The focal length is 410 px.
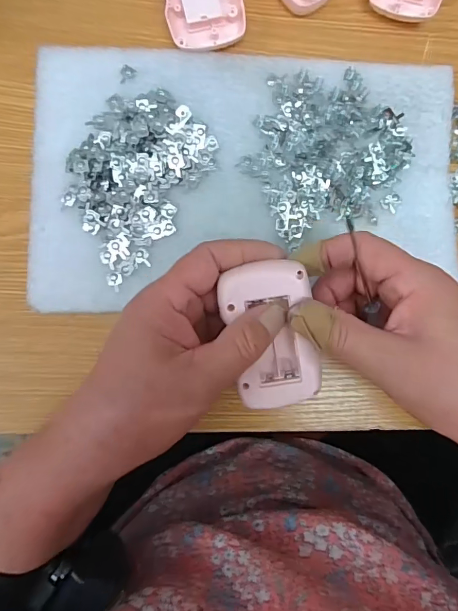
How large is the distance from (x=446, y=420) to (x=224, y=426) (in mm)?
150

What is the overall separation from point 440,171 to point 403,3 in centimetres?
13.3

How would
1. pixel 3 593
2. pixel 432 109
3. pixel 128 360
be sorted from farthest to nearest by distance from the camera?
pixel 432 109
pixel 3 593
pixel 128 360

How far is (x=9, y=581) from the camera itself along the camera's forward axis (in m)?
0.240

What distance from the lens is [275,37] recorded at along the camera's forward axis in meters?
0.308

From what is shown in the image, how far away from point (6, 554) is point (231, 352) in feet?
0.507

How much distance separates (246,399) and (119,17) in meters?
0.295

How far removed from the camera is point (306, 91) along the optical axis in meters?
0.292

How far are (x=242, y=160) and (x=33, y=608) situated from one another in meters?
0.303

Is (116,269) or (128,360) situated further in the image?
(116,269)

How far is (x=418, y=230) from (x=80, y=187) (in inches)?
9.72

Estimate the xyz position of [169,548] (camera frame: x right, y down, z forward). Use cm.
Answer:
(-3.9, 17.2, 30.6)

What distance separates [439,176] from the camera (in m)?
0.294

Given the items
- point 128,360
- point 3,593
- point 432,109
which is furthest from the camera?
point 432,109

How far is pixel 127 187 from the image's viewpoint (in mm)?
291

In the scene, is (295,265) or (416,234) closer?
(295,265)

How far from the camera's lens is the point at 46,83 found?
0.975 ft

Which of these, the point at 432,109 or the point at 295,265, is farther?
the point at 432,109

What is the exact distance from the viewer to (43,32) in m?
0.314

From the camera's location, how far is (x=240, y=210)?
0.961ft

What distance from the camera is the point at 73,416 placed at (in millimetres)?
218

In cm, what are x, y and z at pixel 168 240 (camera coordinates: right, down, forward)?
(-3.9, -4.7, 29.2)

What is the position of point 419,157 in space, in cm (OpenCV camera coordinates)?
(14.8, -11.5, 29.2)
